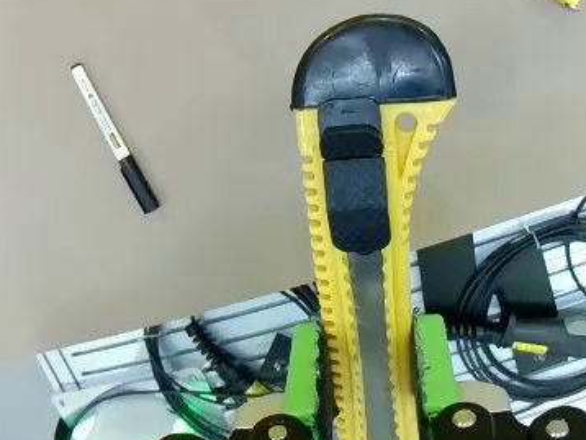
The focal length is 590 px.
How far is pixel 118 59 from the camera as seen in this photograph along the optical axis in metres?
0.46

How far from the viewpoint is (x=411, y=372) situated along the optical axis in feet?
0.46

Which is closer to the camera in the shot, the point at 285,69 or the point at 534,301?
the point at 285,69

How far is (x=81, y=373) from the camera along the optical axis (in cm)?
73.9

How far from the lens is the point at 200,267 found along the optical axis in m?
0.50

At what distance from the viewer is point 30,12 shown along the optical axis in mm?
454

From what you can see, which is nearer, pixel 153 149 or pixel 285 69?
pixel 285 69

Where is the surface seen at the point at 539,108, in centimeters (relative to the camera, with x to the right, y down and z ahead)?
(18.6, -8.3, 41.6)

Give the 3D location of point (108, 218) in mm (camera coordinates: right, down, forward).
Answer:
(-160, 0, 500)

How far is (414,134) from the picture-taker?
0.401 ft

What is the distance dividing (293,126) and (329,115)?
0.33 meters

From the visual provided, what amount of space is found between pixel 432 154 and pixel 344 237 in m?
0.33

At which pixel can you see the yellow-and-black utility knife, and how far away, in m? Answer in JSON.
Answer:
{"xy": [365, 270], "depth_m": 0.133}

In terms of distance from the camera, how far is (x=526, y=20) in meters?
0.40

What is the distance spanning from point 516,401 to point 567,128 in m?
0.37

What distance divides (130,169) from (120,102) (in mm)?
56

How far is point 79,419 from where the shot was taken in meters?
0.74

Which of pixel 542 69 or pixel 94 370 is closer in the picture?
pixel 542 69
